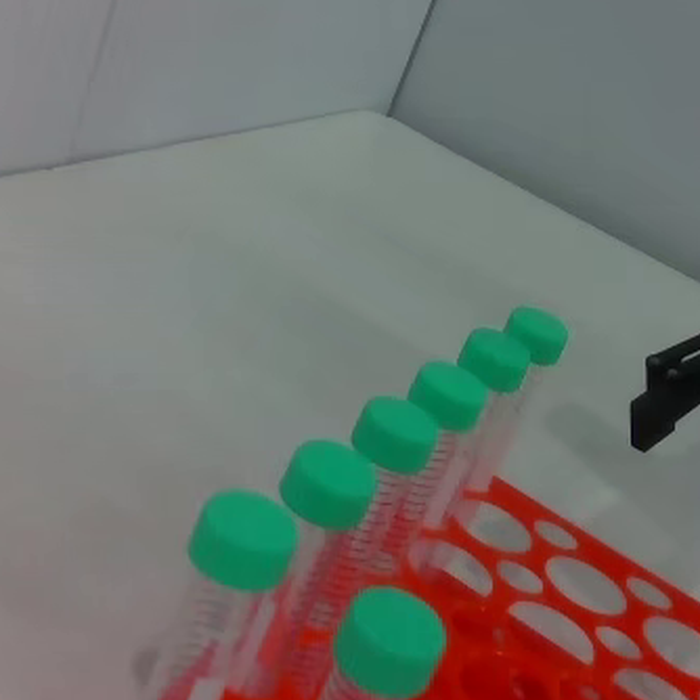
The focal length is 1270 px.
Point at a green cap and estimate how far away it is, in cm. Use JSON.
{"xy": [390, 636], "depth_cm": 25.1}
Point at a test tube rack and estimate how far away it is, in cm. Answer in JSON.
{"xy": [596, 694], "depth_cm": 37.7}
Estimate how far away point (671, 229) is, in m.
0.972
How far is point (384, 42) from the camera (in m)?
0.967
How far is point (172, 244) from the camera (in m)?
0.653
